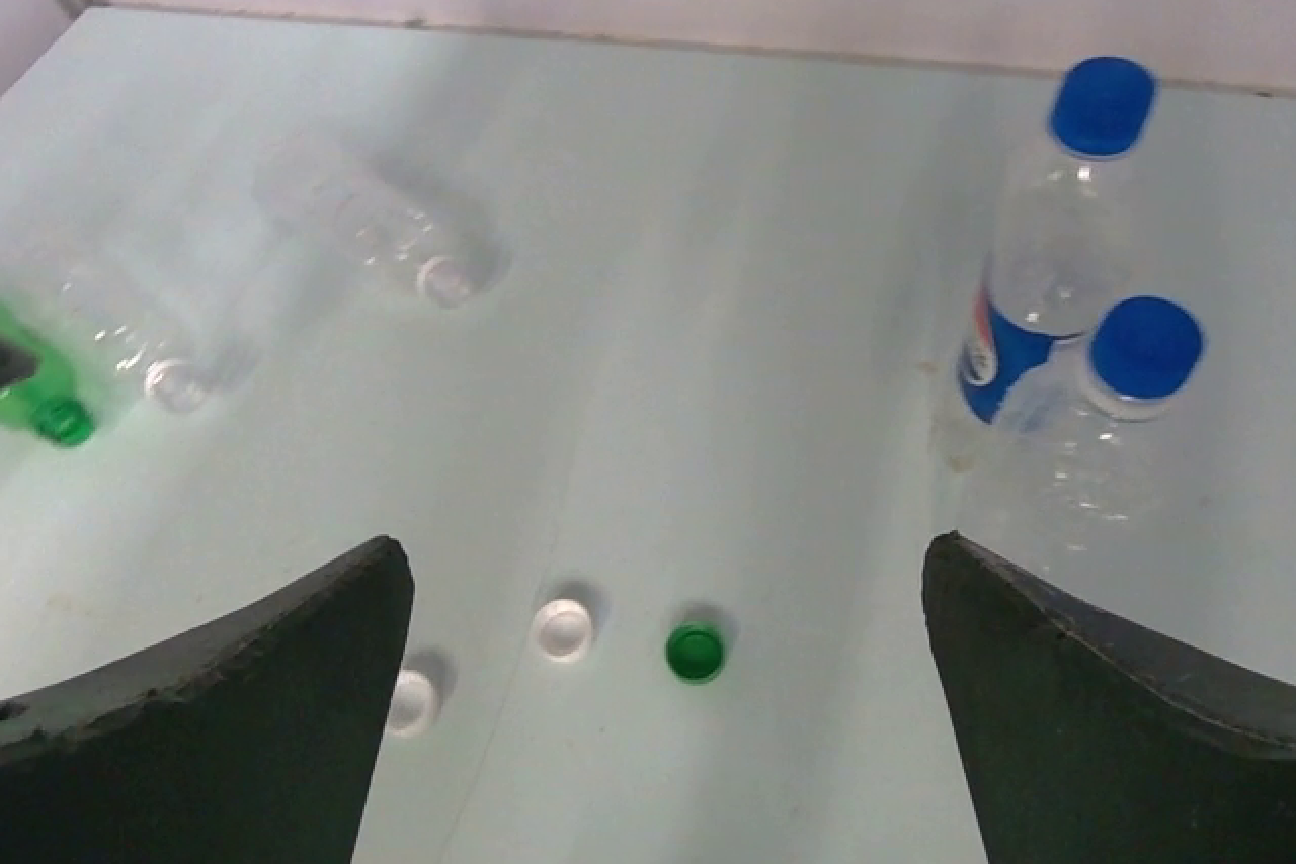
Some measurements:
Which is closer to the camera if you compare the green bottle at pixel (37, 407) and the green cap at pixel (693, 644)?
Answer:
the green cap
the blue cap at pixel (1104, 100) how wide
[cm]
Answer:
2.8 cm
